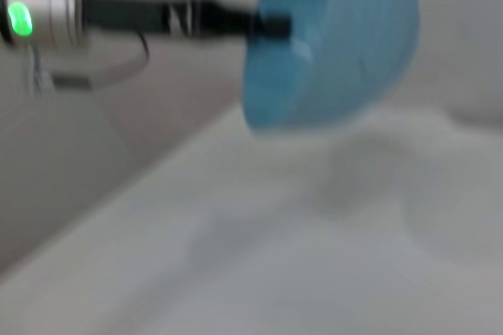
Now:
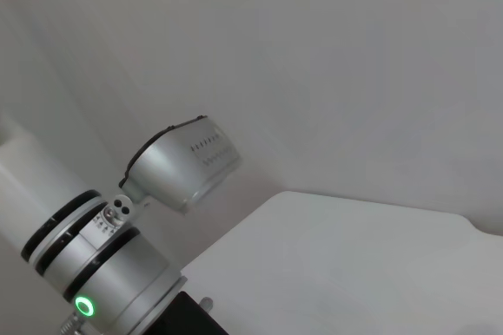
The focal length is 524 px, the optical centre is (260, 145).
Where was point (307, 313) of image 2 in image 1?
[272, 182]
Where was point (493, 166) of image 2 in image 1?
[490, 8]
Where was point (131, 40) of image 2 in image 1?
out of view
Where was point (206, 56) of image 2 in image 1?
out of view
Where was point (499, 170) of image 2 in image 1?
[498, 13]
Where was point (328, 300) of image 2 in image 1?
[296, 168]
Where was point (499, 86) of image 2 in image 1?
out of view
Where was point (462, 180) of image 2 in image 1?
[452, 29]
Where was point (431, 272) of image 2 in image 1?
[410, 134]
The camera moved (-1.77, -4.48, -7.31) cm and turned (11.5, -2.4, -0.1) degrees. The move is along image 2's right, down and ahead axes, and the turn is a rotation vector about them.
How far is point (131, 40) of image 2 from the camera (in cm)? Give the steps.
Same point in image 1: out of view, so can't triangulate
Estimated depth ≈ 92.5 cm
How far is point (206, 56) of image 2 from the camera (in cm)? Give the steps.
Same point in image 1: out of view, so can't triangulate
Estimated depth ≈ 78.7 cm
